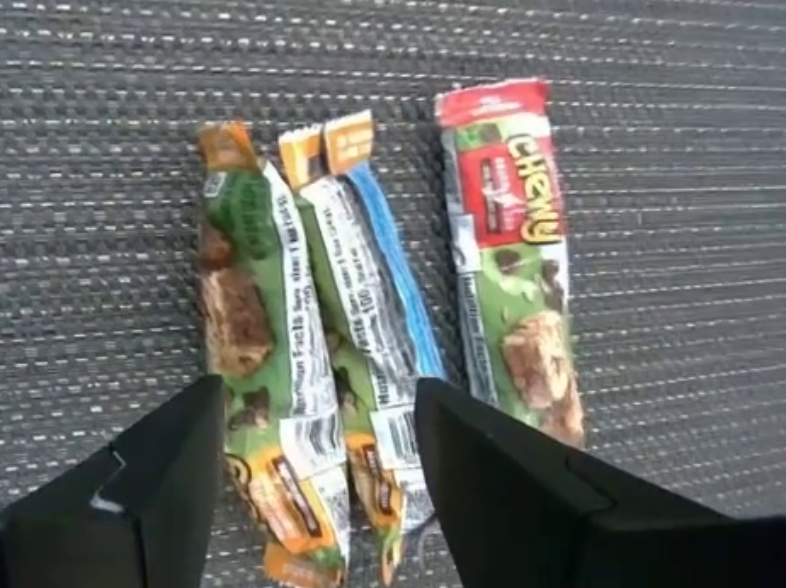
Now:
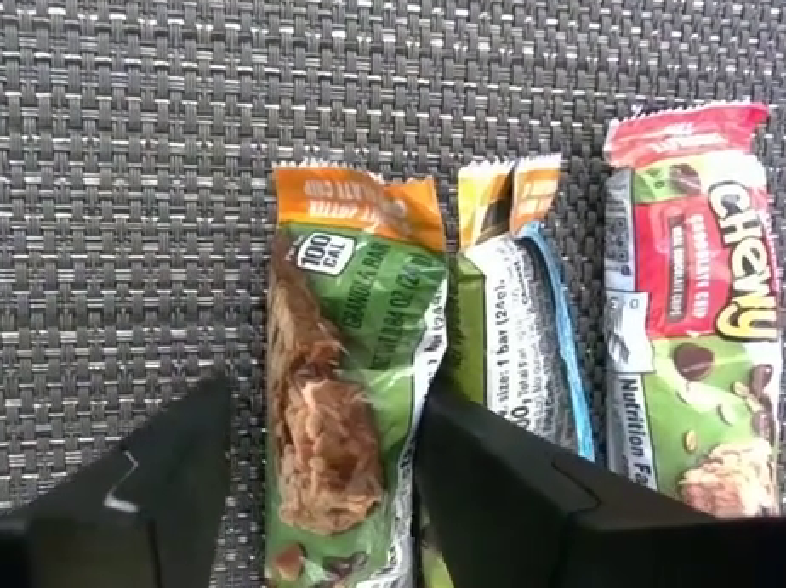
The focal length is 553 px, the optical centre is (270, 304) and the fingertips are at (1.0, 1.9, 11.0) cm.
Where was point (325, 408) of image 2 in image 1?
[227, 288]
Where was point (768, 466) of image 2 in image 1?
[556, 328]
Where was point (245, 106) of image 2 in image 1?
[181, 94]
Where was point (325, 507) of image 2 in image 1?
[236, 357]
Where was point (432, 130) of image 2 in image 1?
[316, 105]
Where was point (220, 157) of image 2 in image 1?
[164, 130]
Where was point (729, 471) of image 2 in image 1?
[531, 334]
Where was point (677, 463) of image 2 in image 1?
[498, 331]
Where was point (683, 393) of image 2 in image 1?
[501, 283]
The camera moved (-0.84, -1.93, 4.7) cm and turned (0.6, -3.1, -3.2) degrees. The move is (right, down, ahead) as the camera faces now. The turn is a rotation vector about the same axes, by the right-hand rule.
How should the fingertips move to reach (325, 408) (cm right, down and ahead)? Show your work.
Match in image 1: (227, 288)
Lens distortion: small
With the camera's turn undone = (227, 288) rotated by (-0.6, 3.1, 3.2) degrees = (258, 292)
Disparity in y = 292 - 408 = -116 px
Pixels from centre = 292 - 304 = -12 px
Depth = (focal length × move down - pixels from centre × move ahead) / disparity = (553 × (-1.93) - (-12) × 4.7) / (-116) = (-1067.29 - (-56.4)) / (-116) = -1010.89 / (-116) = 8.7 cm
Right of the camera = (x - centre x) × depth / focal length = (325 - 270) × 8.7 / 553 = 0.9 cm
Down from the camera = (y - centre y) × depth / focal length = (408 - 304) × 8.7 / 553 = 1.6 cm
From the fingertips = (right, down, depth) - fingertips = (0.9, 1.6, 8.7) - (1.0, 1.9, 11.0) = (-0.1, -0.3, -2.3) cm
Is that point where the fingertips would close? maybe
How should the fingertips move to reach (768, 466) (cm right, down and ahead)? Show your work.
Match in image 1: (556, 328)
Lens distortion: small
With the camera's turn undone = (556, 328) rotated by (-0.6, 3.1, 3.2) degrees = (593, 352)
Disparity in x = 593 - 768 = -175 px
Pixels from centre = 593 - 270 = 323 px
Depth = (focal length × move right - pixels from centre × move ahead) / disparity = (553 × (-0.84) - 323 × 4.7) / (-175) = (-464.52 - 1518.1) / (-175) = -1982.62 / (-175) = 11.3 cm
Right of the camera ≈ 10.3 cm
Down from the camera ≈ 3.4 cm
From the fingertips = (right, down, depth) - fingertips = (10.3, 3.4, 11.3) - (1.0, 1.9, 11.0) = (9.3, 1.5, 0.3) cm
Is that point where the fingertips would close? no
